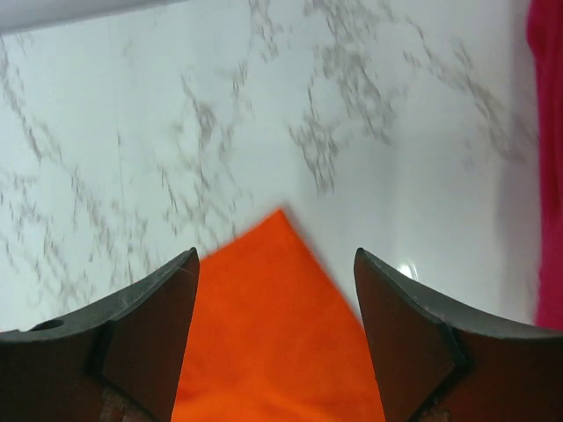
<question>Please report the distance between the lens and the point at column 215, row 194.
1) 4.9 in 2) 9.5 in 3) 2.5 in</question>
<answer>2)</answer>
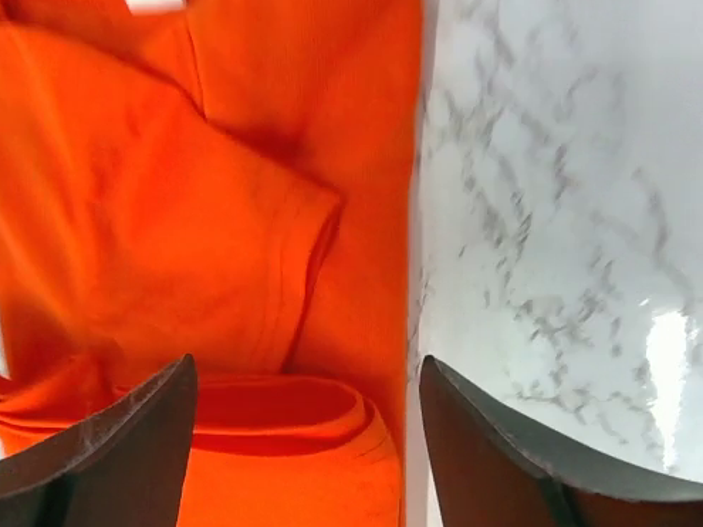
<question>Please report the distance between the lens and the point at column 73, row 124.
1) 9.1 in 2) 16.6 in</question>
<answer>1)</answer>
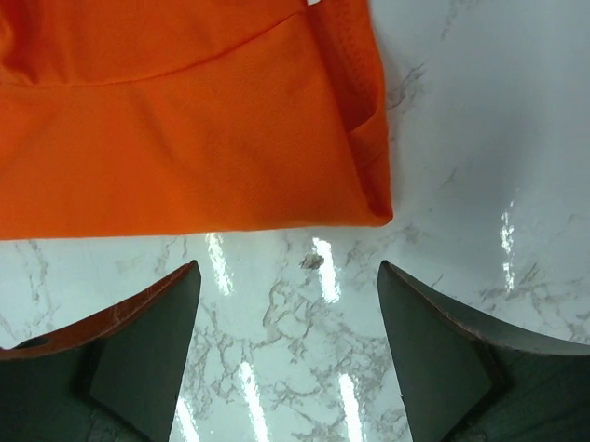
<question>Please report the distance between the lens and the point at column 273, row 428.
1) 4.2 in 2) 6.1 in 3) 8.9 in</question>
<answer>3)</answer>
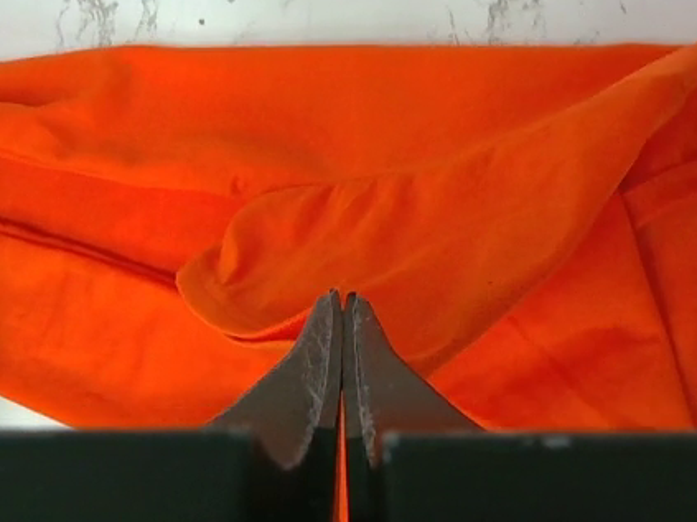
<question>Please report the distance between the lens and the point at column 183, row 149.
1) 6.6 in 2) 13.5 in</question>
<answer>2)</answer>
